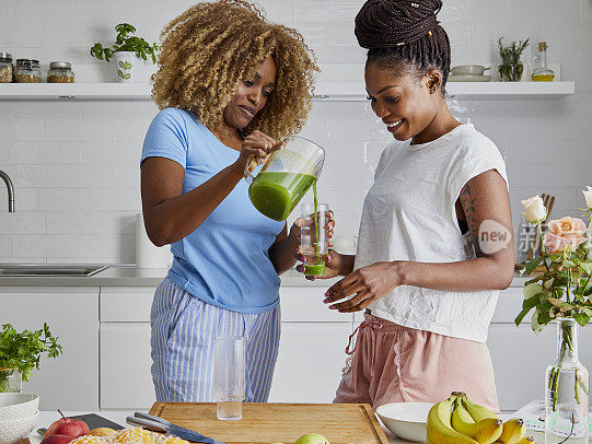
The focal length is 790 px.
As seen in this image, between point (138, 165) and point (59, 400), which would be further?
point (138, 165)

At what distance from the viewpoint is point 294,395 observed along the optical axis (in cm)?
332

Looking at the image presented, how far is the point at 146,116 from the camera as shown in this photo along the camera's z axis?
397 centimetres

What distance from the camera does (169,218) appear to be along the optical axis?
1.83 meters

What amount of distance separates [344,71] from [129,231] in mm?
1351

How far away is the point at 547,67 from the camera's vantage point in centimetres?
393

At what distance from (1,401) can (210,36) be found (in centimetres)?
105

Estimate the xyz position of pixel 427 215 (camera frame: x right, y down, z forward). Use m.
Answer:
(0.29, -0.01, 1.76)

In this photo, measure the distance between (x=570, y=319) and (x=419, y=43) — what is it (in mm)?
734

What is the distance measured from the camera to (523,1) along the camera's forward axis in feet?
13.1

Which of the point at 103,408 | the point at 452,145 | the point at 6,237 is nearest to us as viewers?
the point at 452,145

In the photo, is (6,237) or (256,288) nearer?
(256,288)

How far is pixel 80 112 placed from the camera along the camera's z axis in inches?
156

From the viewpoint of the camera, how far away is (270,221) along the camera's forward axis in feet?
6.76

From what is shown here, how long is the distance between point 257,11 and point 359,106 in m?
1.91

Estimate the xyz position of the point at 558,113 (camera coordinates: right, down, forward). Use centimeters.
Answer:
(133, -55, 401)

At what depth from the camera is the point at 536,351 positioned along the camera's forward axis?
3359mm

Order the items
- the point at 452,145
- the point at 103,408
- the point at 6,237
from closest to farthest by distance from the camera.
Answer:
the point at 452,145
the point at 103,408
the point at 6,237

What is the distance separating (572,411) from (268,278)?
3.09 ft

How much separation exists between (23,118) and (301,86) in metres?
2.32

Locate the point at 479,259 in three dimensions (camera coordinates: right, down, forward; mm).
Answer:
(392, 81, 1680)

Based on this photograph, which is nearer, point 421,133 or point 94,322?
point 421,133

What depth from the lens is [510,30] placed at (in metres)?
3.98
